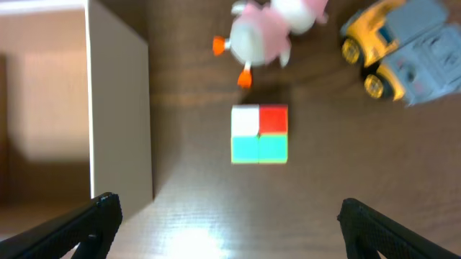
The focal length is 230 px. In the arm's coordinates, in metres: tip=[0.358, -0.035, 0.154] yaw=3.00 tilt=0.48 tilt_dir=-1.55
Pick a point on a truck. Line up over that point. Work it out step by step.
Truck: at (400, 42)
Spot straight below the gripper: (241, 166)
Error right in the picture ≈ 0.129 m
Error up in the picture ≈ 0.108 m
Picture right, in the arm's axes = (cos(yaw), sin(yaw)) = (cos(3.00), sin(3.00)) = (-0.990, 0.141)
Picture up, in the arm's axes = (-sin(yaw), cos(yaw)) = (-0.141, -0.990)
Move = error right · picture right + error up · picture up = 0.129 · (-0.990, 0.141) + 0.108 · (-0.141, -0.990) = (-0.143, -0.089) m
Goal = tip + move = (0.358, -0.035) + (-0.143, -0.089) = (0.215, -0.124) m
Length of the move = √((-0.143)² + (-0.089)²) = 0.168 m
Already lined up (within 0.02 m)? 0.168 ≥ 0.02, so no
